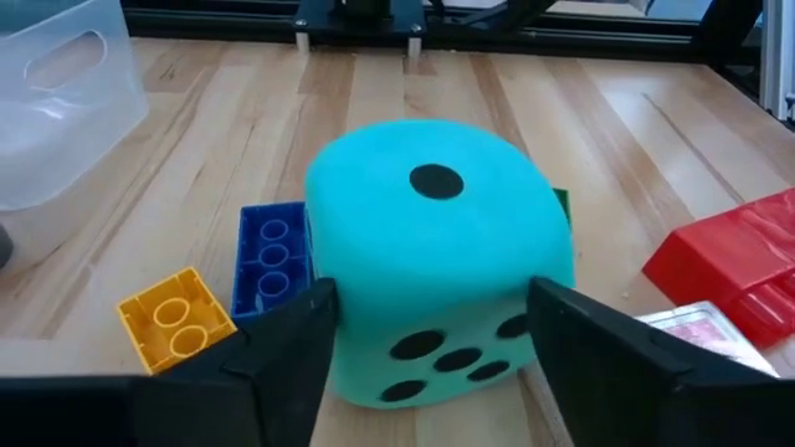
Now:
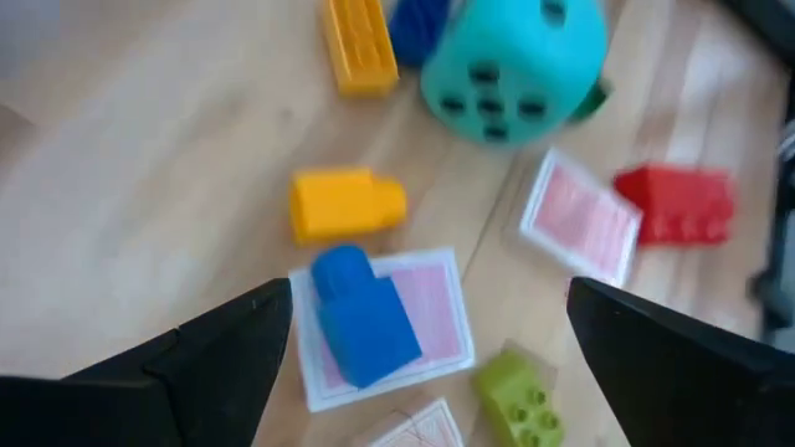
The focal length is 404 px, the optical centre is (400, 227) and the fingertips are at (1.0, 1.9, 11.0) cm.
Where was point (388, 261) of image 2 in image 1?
out of view
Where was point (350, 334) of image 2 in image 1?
out of view
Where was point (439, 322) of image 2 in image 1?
out of view
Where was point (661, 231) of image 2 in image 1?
[775, 306]
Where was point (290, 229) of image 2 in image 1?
out of view
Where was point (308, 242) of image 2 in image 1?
out of view
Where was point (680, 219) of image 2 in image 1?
[780, 272]
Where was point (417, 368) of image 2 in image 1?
out of view
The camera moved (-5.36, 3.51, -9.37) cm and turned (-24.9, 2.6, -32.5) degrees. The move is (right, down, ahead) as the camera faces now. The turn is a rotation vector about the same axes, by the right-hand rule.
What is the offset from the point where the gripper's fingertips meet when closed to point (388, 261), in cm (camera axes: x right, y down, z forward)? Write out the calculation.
Match in image 1: out of view, so can't triangulate
Depth: about 20.8 cm
Right of the camera = (x - centre x) * depth / focal length = (388 - 400) * 20.8 / 404 = -0.6 cm
Down from the camera = (y - centre y) * depth / focal length = (261 - 227) * 20.8 / 404 = 1.8 cm
From the fingertips = (right, down, depth) - fingertips = (-0.6, 1.8, 20.8) - (1.0, 1.9, 11.0) = (-1.6, -0.1, 9.8) cm
Would the fingertips close on that exact spot? no
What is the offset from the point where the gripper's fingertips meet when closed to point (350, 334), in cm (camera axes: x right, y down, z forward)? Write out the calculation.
Match in image 1: out of view, so can't triangulate
Depth: about 16.3 cm
Right of the camera = (x - centre x) * depth / focal length = (350 - 400) * 16.3 / 404 = -2.0 cm
Down from the camera = (y - centre y) * depth / focal length = (334 - 227) * 16.3 / 404 = 4.3 cm
From the fingertips = (right, down, depth) - fingertips = (-2.0, 4.3, 16.3) - (1.0, 1.9, 11.0) = (-3.0, 2.4, 5.3) cm
Would the fingertips close on that exact spot? no
